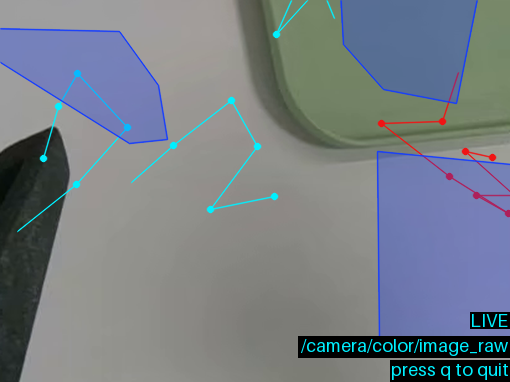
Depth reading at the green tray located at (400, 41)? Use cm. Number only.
36.6
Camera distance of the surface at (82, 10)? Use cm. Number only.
31.1
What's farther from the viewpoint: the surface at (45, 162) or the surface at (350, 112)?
surface at (350, 112)
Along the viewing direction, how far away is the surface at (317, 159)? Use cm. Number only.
33.9
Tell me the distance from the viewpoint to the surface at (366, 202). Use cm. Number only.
34.5
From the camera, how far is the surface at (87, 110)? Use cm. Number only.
30.5
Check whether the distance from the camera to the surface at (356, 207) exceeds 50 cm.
no
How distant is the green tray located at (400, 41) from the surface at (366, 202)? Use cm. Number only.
7.9
